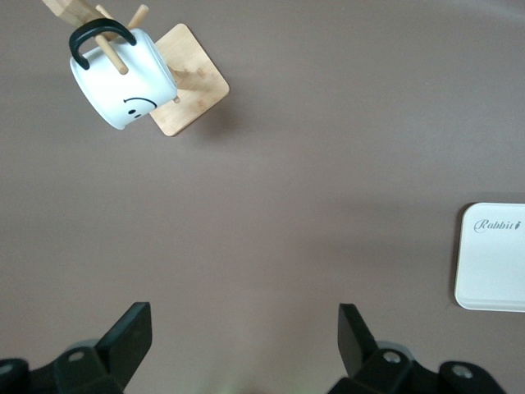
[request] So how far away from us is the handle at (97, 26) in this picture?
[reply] 30.7 centimetres.
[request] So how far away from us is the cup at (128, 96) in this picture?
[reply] 34.5 centimetres.
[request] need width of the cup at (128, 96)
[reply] 9.2 centimetres.
